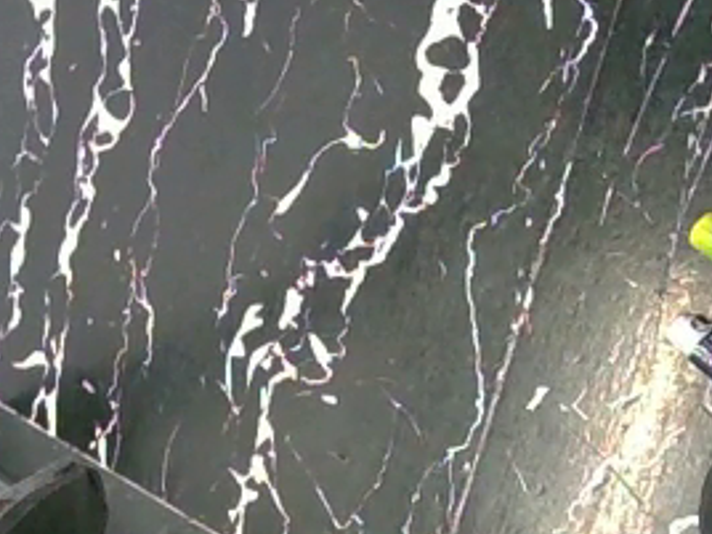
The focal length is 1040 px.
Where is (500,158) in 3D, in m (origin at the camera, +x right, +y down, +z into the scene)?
(0.044, -0.032, 0.316)

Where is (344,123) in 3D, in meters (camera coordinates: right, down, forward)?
(-0.004, -0.047, 0.354)

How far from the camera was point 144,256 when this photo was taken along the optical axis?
0.408 metres

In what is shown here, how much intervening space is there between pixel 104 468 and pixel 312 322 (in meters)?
0.119

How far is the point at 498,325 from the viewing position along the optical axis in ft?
1.020

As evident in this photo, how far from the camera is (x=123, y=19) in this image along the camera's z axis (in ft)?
1.405

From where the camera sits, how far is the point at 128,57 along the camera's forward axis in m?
0.425

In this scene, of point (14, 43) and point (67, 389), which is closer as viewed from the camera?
point (67, 389)

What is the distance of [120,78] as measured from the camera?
0.426 m

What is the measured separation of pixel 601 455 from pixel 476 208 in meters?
0.084

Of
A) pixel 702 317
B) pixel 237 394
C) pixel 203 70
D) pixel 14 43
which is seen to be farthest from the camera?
pixel 14 43

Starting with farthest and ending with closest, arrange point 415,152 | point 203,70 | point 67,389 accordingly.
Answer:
point 67,389, point 203,70, point 415,152

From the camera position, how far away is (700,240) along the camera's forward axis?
266mm

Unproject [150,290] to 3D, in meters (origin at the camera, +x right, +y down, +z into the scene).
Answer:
(-0.078, 0.010, 0.404)

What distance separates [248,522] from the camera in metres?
0.364

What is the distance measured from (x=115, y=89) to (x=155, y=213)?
5.8 centimetres

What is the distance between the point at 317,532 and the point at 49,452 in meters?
0.148

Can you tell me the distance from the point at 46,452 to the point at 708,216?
0.293 m

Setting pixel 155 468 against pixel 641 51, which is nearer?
pixel 641 51

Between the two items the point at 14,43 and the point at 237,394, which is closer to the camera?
the point at 237,394

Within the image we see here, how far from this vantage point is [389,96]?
344 mm

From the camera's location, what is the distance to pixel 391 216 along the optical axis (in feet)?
1.111
